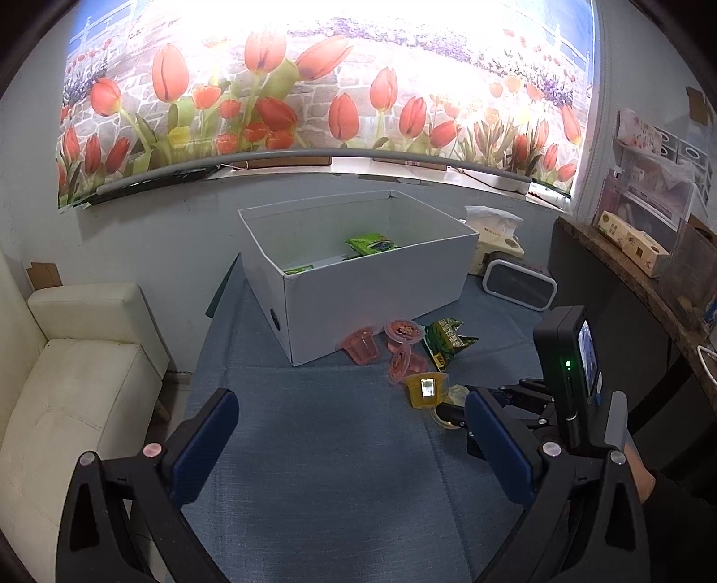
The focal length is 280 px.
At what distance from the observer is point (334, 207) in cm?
43.8

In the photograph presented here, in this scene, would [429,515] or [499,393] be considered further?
[499,393]

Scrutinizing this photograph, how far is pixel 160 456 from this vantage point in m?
0.060

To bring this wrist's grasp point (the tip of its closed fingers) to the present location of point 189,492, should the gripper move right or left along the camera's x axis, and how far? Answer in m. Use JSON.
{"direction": "left", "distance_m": 0.051}

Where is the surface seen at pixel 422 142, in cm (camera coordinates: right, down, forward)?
(14.8, -36.2, 50.5)

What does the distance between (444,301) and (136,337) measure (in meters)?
0.805

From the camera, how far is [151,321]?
0.693 metres

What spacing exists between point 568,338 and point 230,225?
641 millimetres

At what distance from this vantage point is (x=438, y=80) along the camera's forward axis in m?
0.406

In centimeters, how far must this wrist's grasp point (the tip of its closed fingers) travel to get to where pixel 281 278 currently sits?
13.5

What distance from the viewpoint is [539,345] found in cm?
14.1

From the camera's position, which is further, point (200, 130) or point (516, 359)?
point (200, 130)

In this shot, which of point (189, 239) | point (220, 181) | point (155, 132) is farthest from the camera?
point (189, 239)

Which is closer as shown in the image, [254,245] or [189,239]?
[254,245]

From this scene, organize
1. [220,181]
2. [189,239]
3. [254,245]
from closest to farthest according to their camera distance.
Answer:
[254,245], [220,181], [189,239]

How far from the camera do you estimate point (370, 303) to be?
0.308 metres

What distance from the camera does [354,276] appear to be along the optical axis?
0.269 metres

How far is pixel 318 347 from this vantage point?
304 mm

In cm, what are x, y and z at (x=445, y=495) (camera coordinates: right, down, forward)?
(8.2, 16.7, 19.8)

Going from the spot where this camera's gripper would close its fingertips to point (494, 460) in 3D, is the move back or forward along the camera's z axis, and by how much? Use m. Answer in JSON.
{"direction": "back", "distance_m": 0.052}

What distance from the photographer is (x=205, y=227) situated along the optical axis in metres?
0.561

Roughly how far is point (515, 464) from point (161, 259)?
2.568ft

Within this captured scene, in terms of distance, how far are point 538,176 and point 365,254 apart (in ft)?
2.028

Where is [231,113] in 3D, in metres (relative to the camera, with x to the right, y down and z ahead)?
(-0.234, -0.375, 0.389)

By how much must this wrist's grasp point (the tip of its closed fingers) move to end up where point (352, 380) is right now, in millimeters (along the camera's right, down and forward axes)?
(-1, 42, 165)

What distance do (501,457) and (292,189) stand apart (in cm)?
59.1

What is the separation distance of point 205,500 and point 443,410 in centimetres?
23.9
